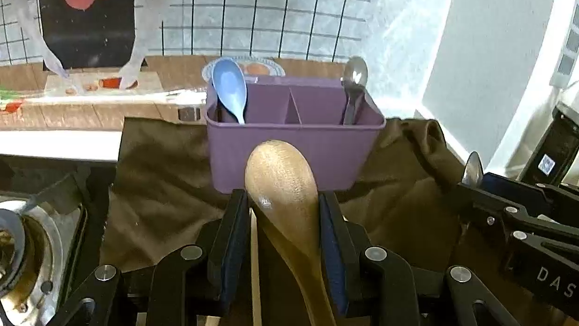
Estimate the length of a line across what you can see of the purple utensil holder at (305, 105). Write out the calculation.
True size ≈ 17.5 cm
Opposite edges: (208, 135), (378, 131)
Size in the image = √((378 − 208)² + (135 − 131)²) = 170 px
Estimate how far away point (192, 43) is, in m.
0.365
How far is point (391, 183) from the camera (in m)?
0.358
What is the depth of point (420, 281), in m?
0.067
